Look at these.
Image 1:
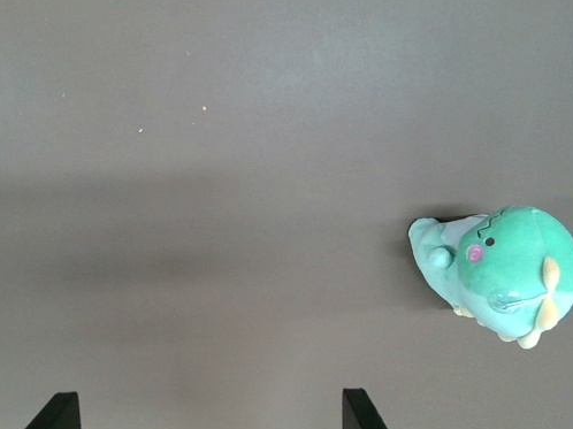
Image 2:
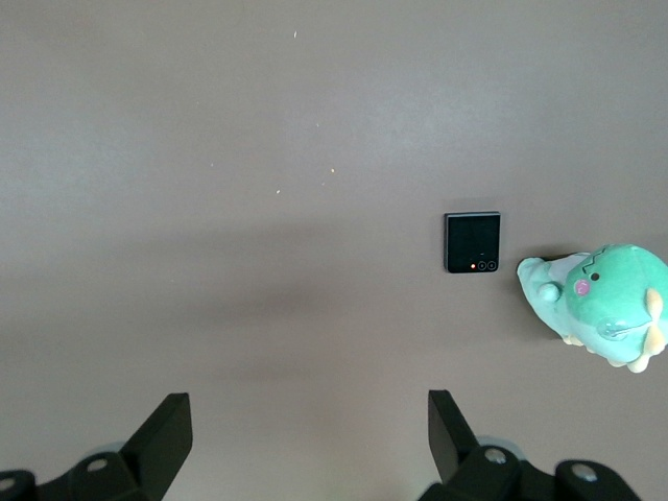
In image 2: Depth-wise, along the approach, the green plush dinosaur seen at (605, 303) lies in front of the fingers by 239 millimetres.
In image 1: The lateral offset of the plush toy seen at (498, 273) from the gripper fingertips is 246 millimetres right.
